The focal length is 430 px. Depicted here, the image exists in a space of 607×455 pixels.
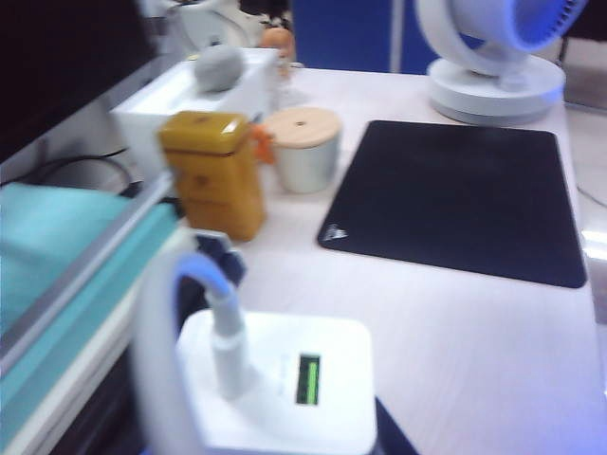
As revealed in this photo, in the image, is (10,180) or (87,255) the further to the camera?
(10,180)

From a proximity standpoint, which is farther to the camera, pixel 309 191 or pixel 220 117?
pixel 309 191

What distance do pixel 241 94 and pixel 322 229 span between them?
20.7 cm

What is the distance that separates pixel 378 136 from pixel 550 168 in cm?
23.4

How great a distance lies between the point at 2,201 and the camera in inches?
16.14

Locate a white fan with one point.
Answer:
(503, 47)

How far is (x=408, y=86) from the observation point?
31.39 inches

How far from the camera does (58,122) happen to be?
1.121ft

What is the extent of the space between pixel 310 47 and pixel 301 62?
101 millimetres

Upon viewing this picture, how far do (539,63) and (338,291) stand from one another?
1.791 feet

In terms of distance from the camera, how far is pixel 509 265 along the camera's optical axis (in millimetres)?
431

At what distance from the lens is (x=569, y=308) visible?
391 millimetres

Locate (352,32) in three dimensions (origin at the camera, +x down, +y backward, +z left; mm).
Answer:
(-1024, -2253, -212)

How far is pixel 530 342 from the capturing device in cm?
36.6

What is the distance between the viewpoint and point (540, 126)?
0.640 meters

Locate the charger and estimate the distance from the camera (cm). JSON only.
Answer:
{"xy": [284, 378], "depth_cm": 8.9}

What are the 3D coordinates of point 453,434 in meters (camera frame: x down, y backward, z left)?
(0.149, -0.313, -0.103)

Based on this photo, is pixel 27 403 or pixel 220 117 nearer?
pixel 27 403

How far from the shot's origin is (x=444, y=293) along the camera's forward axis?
414 millimetres
